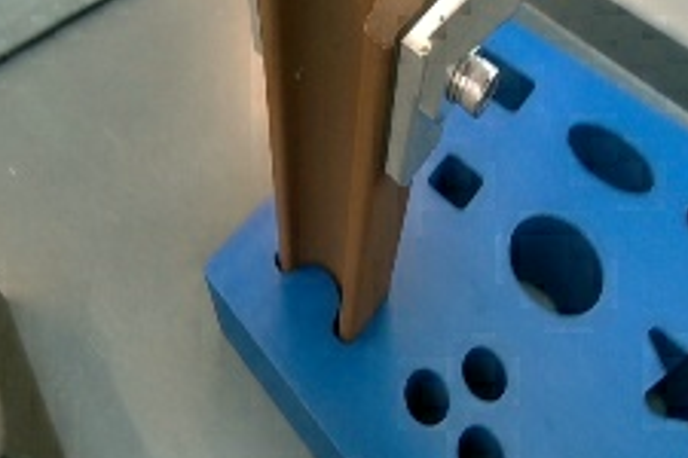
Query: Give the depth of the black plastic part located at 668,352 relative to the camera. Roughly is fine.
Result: 20 centimetres
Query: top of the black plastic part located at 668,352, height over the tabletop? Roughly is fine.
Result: 5 centimetres
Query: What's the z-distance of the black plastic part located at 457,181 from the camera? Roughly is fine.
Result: 26 centimetres
